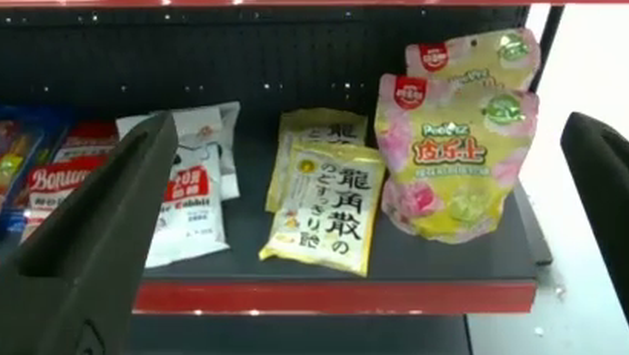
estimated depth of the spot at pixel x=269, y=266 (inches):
24.4
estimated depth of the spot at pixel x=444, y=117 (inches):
21.5
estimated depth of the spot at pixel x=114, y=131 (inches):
30.5
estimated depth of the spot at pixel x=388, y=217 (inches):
25.9
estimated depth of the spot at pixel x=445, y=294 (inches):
24.1
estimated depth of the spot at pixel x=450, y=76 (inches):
23.2
